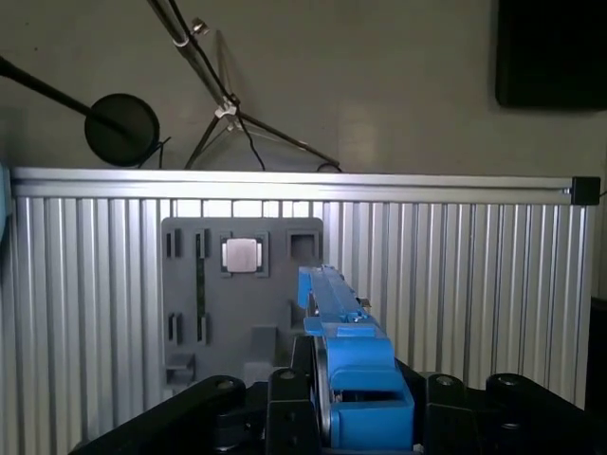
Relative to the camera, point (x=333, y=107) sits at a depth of 129.3 centimetres.
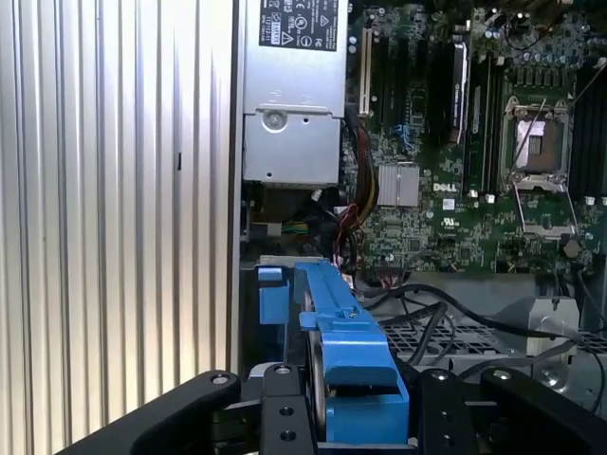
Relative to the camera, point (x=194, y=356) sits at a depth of 41.5 centimetres.
